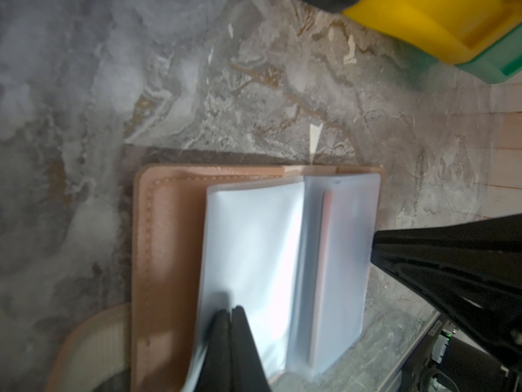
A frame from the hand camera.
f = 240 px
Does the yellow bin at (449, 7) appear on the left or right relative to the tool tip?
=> Right
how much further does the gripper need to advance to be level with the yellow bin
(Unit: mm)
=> 48mm
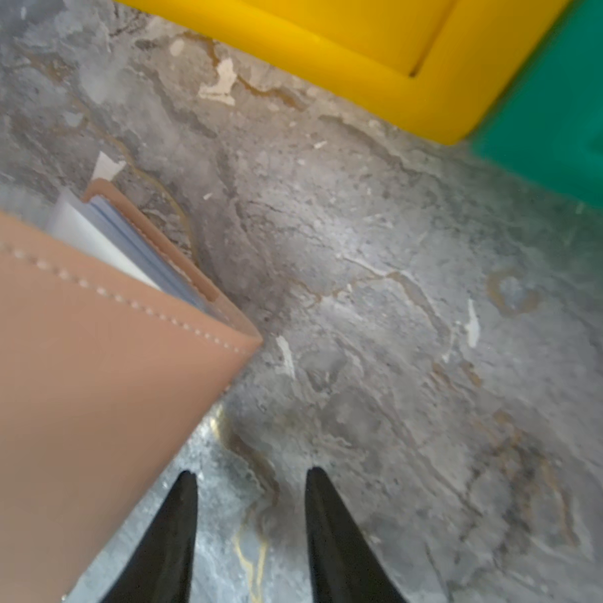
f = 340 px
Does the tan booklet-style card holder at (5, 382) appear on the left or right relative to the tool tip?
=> Left
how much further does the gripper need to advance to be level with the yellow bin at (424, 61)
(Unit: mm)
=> 15mm
